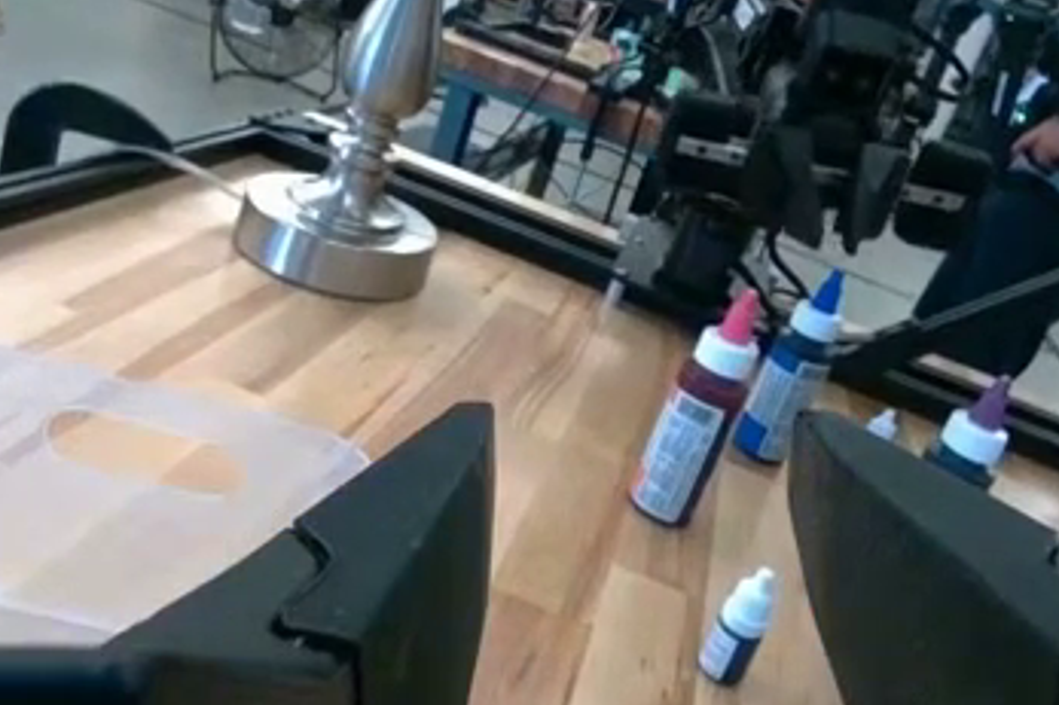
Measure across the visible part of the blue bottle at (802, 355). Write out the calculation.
Real span ≈ 11.7 cm
Endpoints: (749, 456), (841, 284)
Span in pixels = √((841 − 749)² + (456 − 284)²) = 195 px
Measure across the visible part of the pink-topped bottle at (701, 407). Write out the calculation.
Real span ≈ 12.0 cm
Endpoints: (650, 518), (753, 297)
Span in pixels = √((753 − 650)² + (518 − 297)²) = 244 px
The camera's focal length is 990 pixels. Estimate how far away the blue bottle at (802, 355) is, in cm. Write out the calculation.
Distance from the camera = focal length × real span / span in pixels = 990 × 11.7 / 195 = 59.4 cm
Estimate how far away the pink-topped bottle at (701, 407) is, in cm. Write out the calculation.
Distance from the camera = focal length × real span / span in pixels = 990 × 12.0 / 244 = 48.7 cm
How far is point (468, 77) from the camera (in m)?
1.659
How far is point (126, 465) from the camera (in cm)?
38.8
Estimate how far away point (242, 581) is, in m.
0.067
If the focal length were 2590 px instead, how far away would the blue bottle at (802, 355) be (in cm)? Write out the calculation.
Distance from the camera = focal length × real span / span in pixels = 2590 × 11.7 / 195 = 155.4 cm
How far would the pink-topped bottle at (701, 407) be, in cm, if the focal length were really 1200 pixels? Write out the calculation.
Distance from the camera = focal length × real span / span in pixels = 1200 × 12.0 / 244 = 59.0 cm
